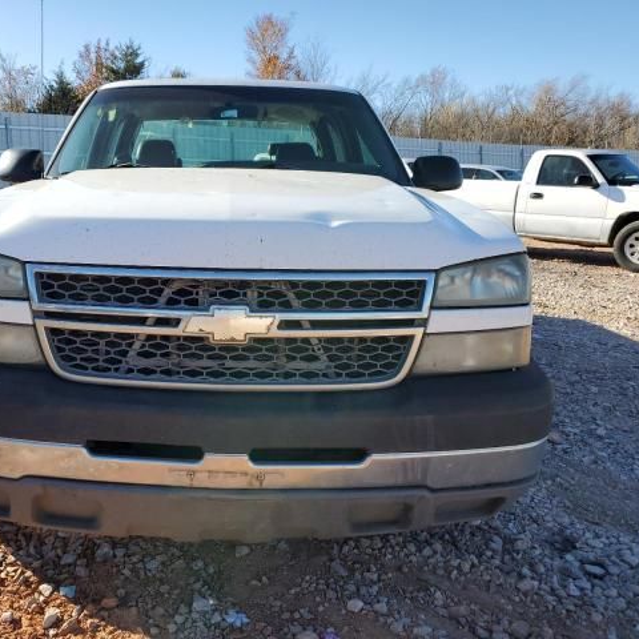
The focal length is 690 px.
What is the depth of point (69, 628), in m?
2.299
